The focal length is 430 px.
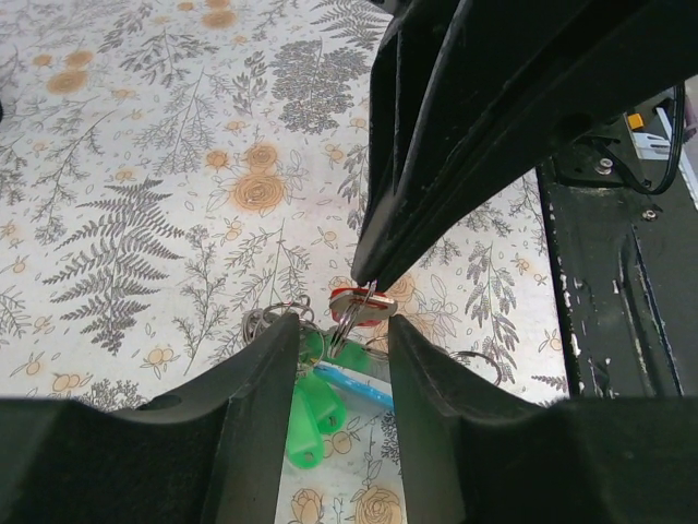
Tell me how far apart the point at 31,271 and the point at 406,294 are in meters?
0.279

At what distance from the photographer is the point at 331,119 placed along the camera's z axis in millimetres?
400

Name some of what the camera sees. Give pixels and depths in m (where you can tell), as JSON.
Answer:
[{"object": "red tag", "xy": [360, 306], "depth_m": 0.155}, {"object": "green tags", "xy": [305, 420]}, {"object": "wire ring", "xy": [260, 321]}]

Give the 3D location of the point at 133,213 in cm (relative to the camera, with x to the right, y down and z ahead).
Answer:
(-17.7, -4.4, 34.2)

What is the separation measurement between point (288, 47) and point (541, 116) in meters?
0.441

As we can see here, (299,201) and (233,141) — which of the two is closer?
(299,201)

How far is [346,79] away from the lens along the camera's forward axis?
43.3 centimetres

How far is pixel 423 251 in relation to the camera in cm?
12.8

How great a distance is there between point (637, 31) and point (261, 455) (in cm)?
10.7

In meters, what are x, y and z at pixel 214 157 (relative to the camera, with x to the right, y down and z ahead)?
(-0.122, -0.097, 0.375)

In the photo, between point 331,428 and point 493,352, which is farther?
point 493,352

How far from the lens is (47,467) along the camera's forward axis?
0.031 meters

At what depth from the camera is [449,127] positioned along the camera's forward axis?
0.099 m

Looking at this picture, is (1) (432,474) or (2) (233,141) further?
(2) (233,141)

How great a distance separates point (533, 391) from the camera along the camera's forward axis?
0.871ft

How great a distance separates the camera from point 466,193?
4.38 inches

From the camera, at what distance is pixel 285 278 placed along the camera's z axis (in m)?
0.310

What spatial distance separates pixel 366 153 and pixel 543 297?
190mm
